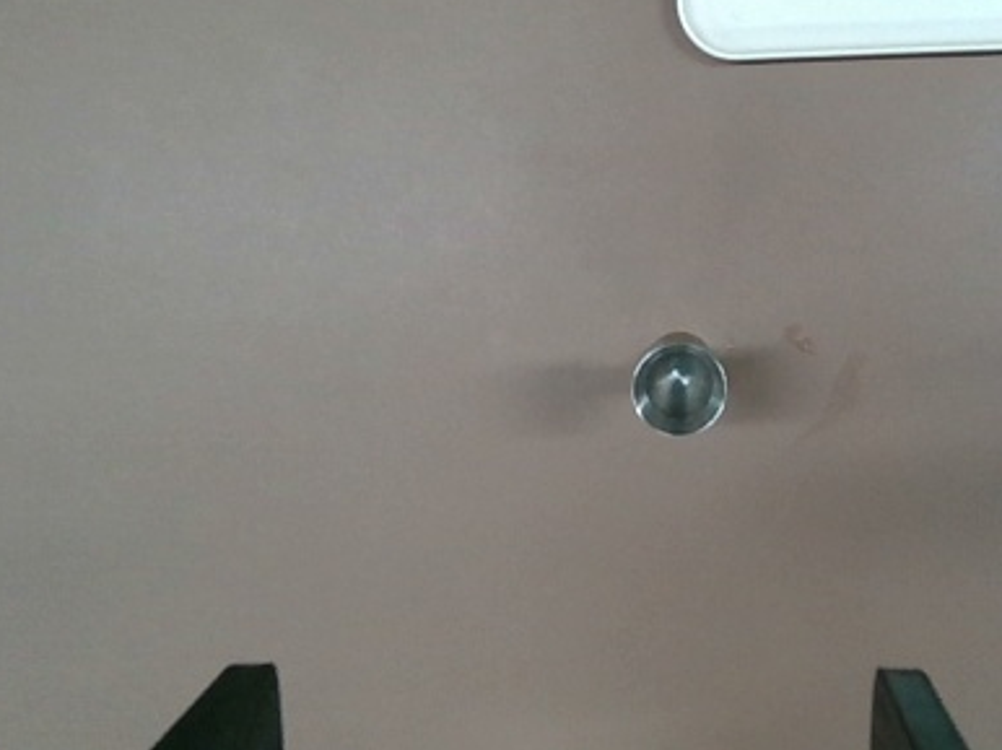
Hey, how wide's the small metal cup @ <678, 382>?
The estimated width of the small metal cup @ <678, 382> is 57 mm.
What's the distance to the small metal cup @ <678, 382> from the camera position?
Seen from the camera, the small metal cup @ <678, 382> lies at a depth of 592 mm.
